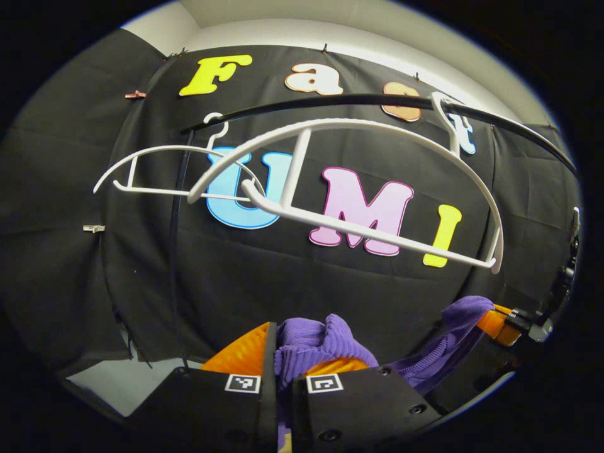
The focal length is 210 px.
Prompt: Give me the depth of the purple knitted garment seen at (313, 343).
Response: 9.5 cm.

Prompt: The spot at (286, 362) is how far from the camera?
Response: Close to 7.4 cm.

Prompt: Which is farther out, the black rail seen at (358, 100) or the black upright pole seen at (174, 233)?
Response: The black upright pole is further away.

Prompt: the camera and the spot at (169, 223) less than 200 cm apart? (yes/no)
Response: Yes

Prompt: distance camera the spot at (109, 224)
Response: 57.0 cm from the camera.

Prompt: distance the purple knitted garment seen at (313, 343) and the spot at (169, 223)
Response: About 75.3 cm, straight-line.

